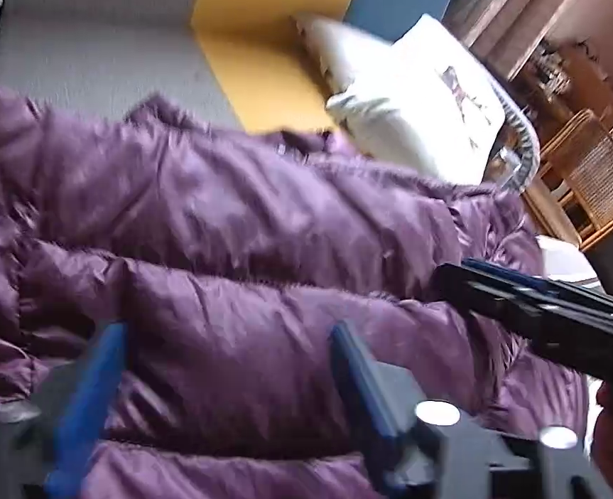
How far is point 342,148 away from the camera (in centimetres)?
31.3

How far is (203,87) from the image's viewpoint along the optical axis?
65.3 centimetres

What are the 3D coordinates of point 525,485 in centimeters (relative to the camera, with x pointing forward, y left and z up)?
(6.6, -4.3, -4.4)

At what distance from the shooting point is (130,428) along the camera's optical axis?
12.4cm

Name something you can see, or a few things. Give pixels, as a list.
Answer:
- purple puffer jacket (224, 229)

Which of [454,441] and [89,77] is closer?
[454,441]

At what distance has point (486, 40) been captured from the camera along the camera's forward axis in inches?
55.66

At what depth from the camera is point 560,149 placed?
140.3cm

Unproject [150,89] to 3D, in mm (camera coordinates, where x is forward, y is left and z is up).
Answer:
(588, 227, 239)

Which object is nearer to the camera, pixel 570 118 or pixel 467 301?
pixel 467 301

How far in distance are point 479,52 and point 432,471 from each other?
67.75 inches

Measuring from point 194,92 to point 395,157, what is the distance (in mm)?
332

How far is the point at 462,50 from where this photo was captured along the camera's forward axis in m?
0.88

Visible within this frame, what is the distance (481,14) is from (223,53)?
108.2 centimetres

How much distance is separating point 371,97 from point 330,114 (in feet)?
0.24

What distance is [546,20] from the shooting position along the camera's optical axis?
1.28 m

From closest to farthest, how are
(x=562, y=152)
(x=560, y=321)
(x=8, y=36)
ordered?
(x=560, y=321), (x=8, y=36), (x=562, y=152)

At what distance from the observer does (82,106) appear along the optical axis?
497 millimetres
